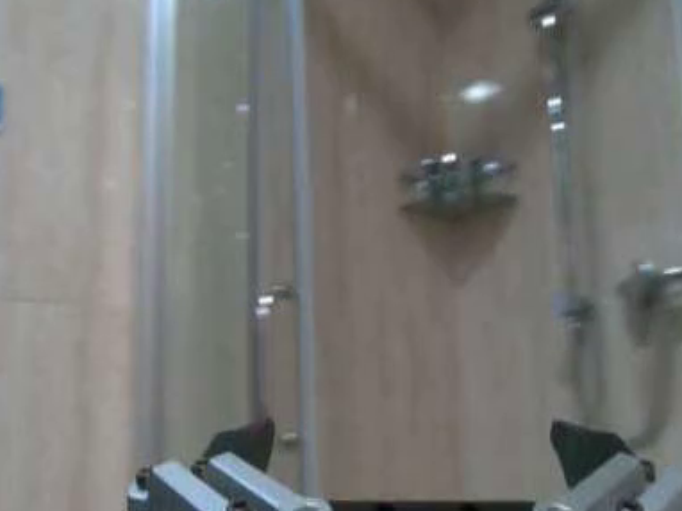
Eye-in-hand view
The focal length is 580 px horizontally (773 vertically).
<question>distance from camera to the point at (58, 97)? Measure in centimetres. Just the number.</question>
<answer>104</answer>
<question>What depth does the camera see the point at (513, 238) at? Measure in centimetres. Just the number.</question>
<answer>136</answer>
<question>Which one is less deep in the scene, the point at (350, 238) or the point at (657, 402)?</question>
<answer>point at (657, 402)</answer>
<question>Find the depth of the point at (420, 9). Measure in centimetres. Just the number.</question>
<answer>160</answer>
<question>Quick check: how far is the point at (657, 402) from the point at (350, 238)? Measure in centimetres. Just the number.</question>
<answer>69</answer>
